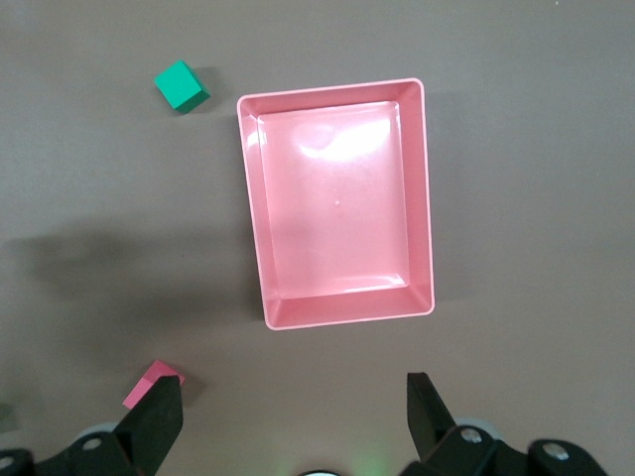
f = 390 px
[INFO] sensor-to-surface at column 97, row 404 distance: 677 mm
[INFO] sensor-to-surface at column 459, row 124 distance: 592 mm
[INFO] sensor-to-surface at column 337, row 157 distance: 598 mm
